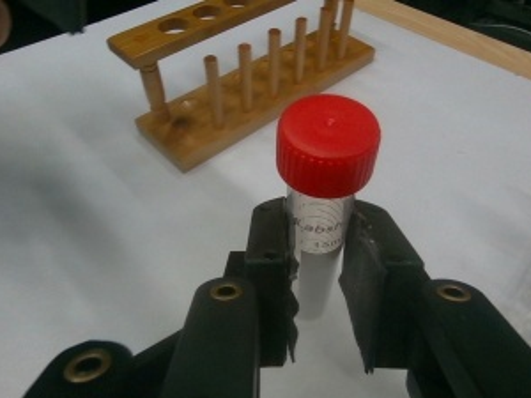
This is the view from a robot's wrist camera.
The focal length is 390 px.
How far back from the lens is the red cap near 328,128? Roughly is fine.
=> Maybe 6 cm.
